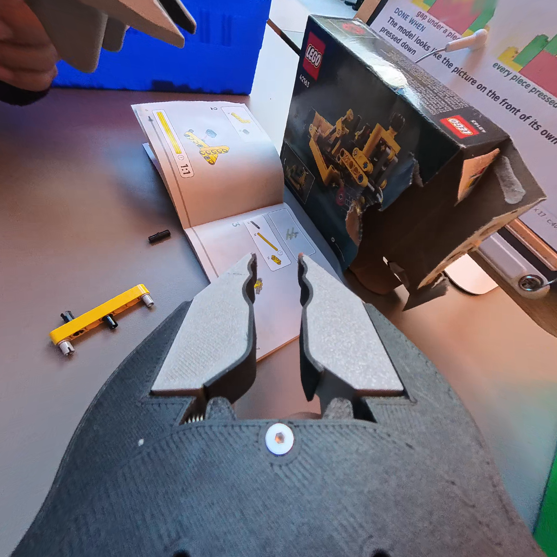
1. Which of the two, pixel x=425, y=143 or pixel x=319, y=181, is further from the camera?
pixel x=319, y=181
2. What is the depth value of pixel x=204, y=12 (centimetres)? Roughly is fine.
23cm
3. Does the camera see pixel x=63, y=146 from a shorter distance than pixel x=345, y=179? (yes/no)
no
4. Camera-to-pixel x=94, y=31 range (centimetres)? Roughly is fine.
13cm
5. Depth reading at pixel x=345, y=163 (centimetres)? Roughly is fine.
17cm
6. What's the 3D distance pixel x=94, y=31 to pixel x=63, y=146 (centimetres)? Roughly is fine.
11cm
